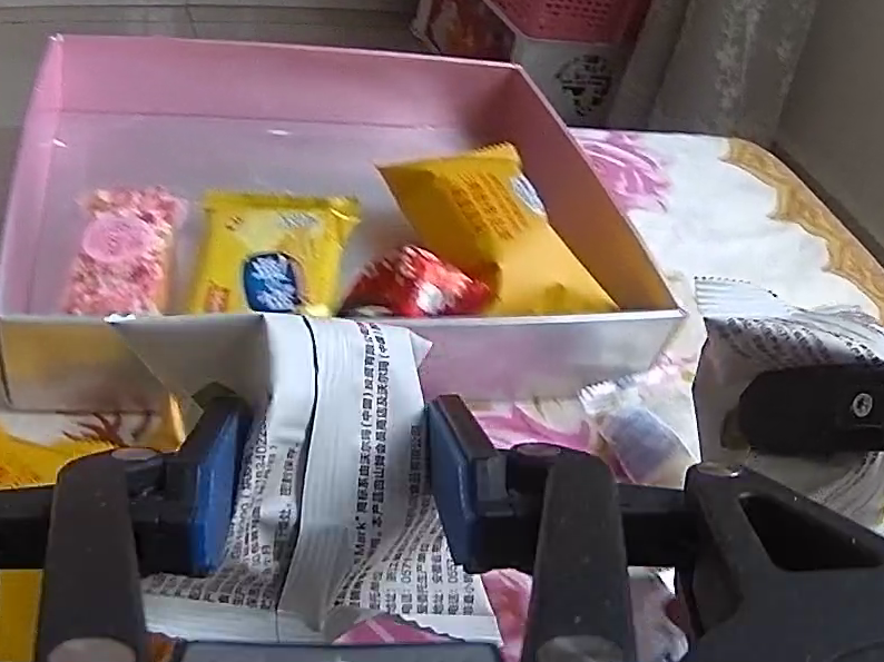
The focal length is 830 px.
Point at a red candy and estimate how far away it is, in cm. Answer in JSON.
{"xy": [419, 279], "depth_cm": 29.9}
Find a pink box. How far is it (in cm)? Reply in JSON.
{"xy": [295, 75], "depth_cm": 42.7}
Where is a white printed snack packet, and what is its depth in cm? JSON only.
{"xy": [328, 448], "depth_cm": 14.2}
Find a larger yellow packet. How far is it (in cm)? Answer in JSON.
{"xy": [491, 231], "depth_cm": 32.5}
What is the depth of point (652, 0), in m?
1.008
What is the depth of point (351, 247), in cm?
36.8
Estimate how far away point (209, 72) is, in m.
0.415
